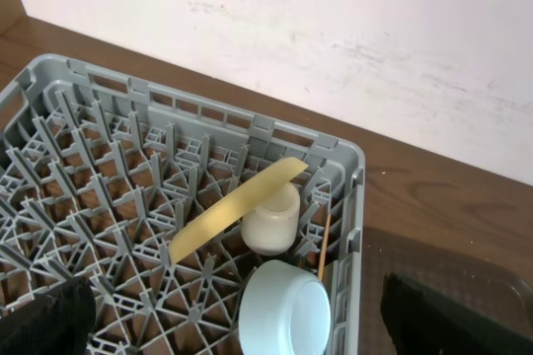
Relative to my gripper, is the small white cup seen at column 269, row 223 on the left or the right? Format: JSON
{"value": "right"}

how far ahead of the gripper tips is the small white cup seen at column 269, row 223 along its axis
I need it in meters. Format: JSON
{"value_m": 0.233}

